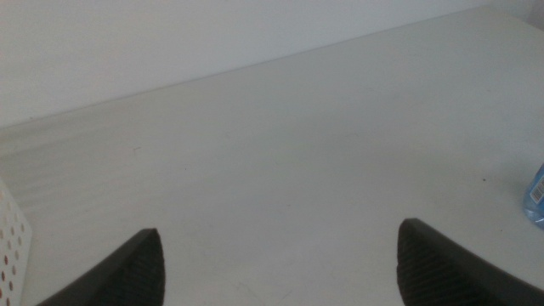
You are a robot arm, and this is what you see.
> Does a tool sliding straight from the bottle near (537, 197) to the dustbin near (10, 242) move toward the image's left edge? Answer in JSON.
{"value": "yes"}
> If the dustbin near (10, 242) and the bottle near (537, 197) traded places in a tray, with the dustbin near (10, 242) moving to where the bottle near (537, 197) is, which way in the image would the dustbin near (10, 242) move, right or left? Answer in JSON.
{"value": "right"}
